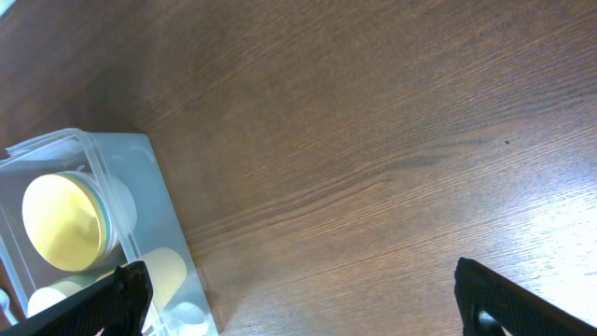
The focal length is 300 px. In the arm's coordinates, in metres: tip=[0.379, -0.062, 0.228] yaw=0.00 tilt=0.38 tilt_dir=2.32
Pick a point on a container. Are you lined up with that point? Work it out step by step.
Container: at (108, 158)
Going straight down, the gripper lands at: (356, 167)
Error right in the picture ≈ -0.244 m
Error up in the picture ≈ 0.010 m
Picture right, in the arm's axes = (cos(yaw), sin(yaw)) = (cos(0.00), sin(0.00)) = (1.000, 0.000)
Picture up, in the arm's axes = (-sin(yaw), cos(yaw)) = (0.000, 1.000)
Move = error right × picture right + error up × picture up = -0.244 × (1.000, 0.000) + 0.010 × (0.000, 1.000) = (-0.244, 0.010) m
Target = tip + move = (0.379, -0.062) + (-0.244, 0.010) = (0.135, -0.052) m
Distance to move = √((-0.244)² + 0.010²) = 0.244 m
Lined up (within 0.02 m)? 0.244 ≥ 0.02, so no
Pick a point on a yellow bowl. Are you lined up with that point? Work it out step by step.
Yellow bowl: at (62, 215)
Going straight down, the gripper lands at: (356, 167)
Error right in the picture ≈ -0.335 m
Error up in the picture ≈ -0.064 m
Picture right, in the arm's axes = (cos(yaw), sin(yaw)) = (cos(0.00), sin(0.00)) = (1.000, 0.000)
Picture up, in the arm's axes = (-sin(yaw), cos(yaw)) = (0.000, 1.000)
Move = error right × picture right + error up × picture up = -0.335 × (1.000, 0.000) + (-0.064) × (0.000, 1.000) = (-0.335, -0.064) m
Target = tip + move = (0.379, -0.062) + (-0.335, -0.064) = (0.044, -0.126) m
Distance to move = √((-0.335)² + (-0.064)²) = 0.341 m
Lined up (within 0.02 m)? 0.341 ≥ 0.02, so no
